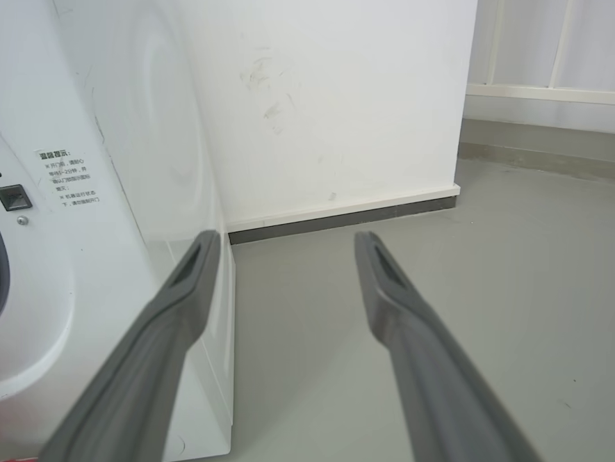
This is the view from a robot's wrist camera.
Give me the direct distance from the pale railing at 600,96 to the white wall at 325,78. Report lengths in mm. A rough figure will do. Leave out the unit.
1111
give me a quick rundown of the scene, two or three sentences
The camera looks past two grey gripper fingers at a mostly bare grey floor. A white front-loading appliance, probably a washing machine, stands on the left with printed text on its front. Behind it is a scuffed white wall with a dark strip along the bottom, and there are white bars at the upper right.
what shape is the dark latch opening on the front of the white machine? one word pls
Square
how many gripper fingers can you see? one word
Two
